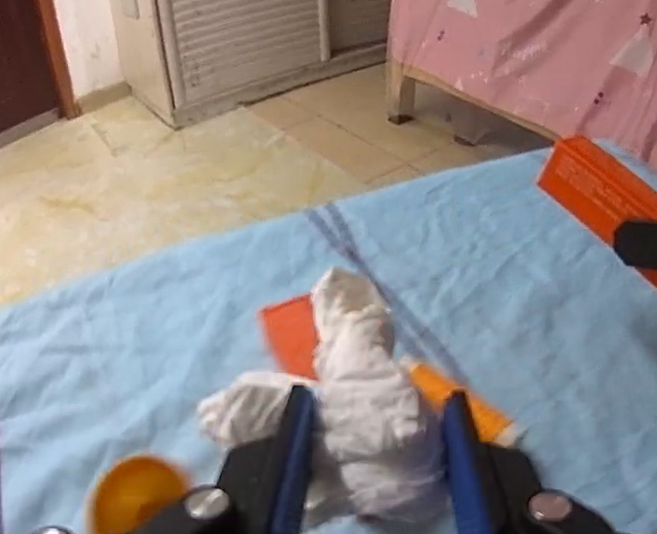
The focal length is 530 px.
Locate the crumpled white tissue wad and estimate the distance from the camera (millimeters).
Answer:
(370, 429), 103 millimeters

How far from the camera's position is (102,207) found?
65.57 inches

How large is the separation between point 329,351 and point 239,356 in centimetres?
11.3

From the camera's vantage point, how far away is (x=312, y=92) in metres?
2.234

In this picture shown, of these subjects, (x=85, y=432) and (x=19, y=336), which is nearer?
(x=85, y=432)

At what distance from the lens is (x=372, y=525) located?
167mm

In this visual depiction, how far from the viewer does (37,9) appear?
1.880 m

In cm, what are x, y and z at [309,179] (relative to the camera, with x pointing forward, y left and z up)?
(171.0, 6.3, 28.5)

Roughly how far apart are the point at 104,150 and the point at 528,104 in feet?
5.202

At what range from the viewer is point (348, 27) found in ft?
7.619

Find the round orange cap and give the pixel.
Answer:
(139,497)

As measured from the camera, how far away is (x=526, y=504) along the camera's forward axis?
0.072 meters

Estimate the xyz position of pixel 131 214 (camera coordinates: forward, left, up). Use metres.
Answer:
(1.617, 0.636, 0.170)

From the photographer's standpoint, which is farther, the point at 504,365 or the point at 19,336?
the point at 19,336

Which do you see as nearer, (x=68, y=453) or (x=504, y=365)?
(x=68, y=453)

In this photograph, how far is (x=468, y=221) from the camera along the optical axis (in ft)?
0.959

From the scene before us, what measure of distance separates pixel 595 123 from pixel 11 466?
1489 millimetres

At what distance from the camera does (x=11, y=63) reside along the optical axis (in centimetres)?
195.0

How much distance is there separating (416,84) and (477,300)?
6.181ft
